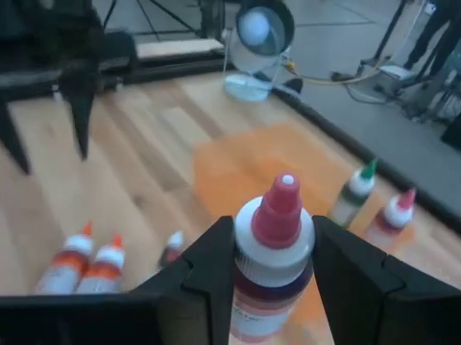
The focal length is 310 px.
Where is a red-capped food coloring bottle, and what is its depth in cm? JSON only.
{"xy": [67, 267], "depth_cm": 29.3}
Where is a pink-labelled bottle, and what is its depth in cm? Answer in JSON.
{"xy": [392, 218], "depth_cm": 36.1}
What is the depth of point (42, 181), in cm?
40.3
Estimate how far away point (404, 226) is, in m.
0.362
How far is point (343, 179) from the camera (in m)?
0.534
